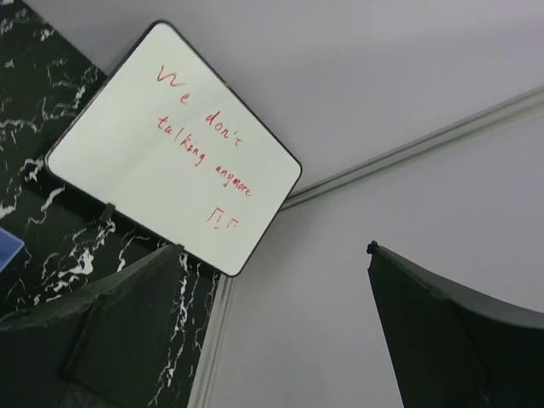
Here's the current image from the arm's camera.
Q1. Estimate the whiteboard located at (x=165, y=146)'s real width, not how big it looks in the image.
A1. 40.3 cm

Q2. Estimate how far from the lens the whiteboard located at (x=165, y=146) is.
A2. 56.7 cm

